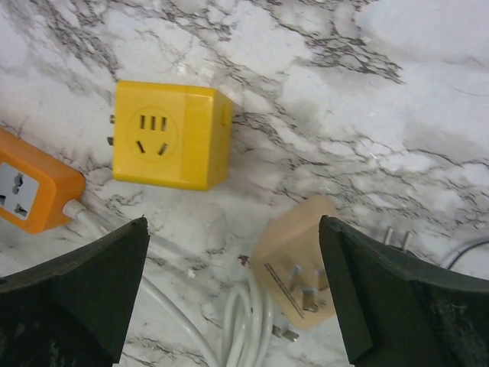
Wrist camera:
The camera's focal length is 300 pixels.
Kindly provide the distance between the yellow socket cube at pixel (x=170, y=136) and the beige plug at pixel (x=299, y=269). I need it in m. 0.105 metres
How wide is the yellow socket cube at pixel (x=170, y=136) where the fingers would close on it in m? 0.077 metres
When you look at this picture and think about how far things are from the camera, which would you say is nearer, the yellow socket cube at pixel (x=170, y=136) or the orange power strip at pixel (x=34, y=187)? The yellow socket cube
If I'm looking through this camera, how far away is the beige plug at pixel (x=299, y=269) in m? 0.168 metres
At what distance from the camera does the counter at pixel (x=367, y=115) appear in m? 0.208 metres
